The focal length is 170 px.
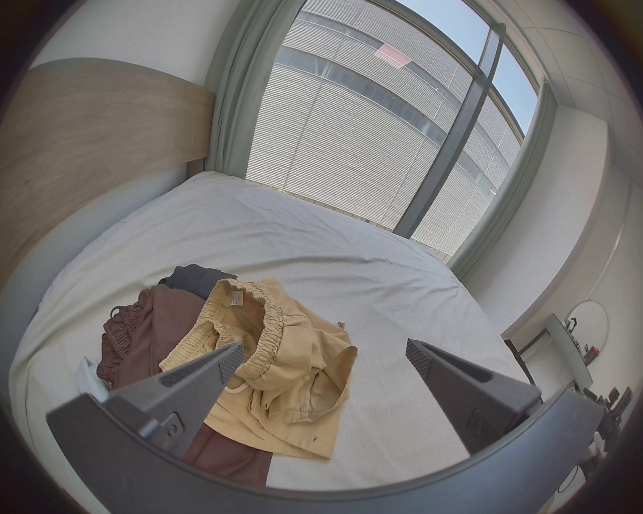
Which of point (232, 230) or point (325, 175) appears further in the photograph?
point (325, 175)

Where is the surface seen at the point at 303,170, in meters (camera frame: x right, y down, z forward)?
(-0.124, -0.611, 1.135)

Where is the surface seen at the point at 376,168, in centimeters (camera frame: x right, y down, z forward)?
(41.5, -66.8, 118.9)

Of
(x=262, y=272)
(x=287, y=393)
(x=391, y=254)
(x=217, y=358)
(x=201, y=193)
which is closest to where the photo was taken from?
(x=217, y=358)

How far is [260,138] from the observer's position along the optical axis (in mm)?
962

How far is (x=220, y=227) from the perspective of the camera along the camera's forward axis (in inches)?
20.95

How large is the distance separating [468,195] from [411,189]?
63.0cm

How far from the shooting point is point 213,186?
749 millimetres

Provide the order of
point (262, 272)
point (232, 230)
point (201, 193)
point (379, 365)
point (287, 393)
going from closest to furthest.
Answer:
1. point (287, 393)
2. point (379, 365)
3. point (262, 272)
4. point (232, 230)
5. point (201, 193)

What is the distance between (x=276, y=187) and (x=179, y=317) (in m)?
1.134

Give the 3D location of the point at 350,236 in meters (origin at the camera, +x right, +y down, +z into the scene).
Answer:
(0.153, -0.110, 0.907)

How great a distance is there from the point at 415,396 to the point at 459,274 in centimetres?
187.4

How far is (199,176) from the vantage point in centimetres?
77.9

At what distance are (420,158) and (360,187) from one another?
1.861ft

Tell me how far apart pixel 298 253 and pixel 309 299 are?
18.7 centimetres

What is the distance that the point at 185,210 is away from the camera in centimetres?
51.8

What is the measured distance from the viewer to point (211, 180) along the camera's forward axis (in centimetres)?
79.6

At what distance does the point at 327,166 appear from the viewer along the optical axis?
3.745ft

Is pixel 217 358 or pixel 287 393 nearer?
pixel 217 358

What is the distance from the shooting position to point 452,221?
142.4 cm

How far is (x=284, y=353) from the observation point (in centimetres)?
19.2

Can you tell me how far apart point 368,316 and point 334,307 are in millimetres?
111

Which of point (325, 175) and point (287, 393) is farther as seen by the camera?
point (325, 175)
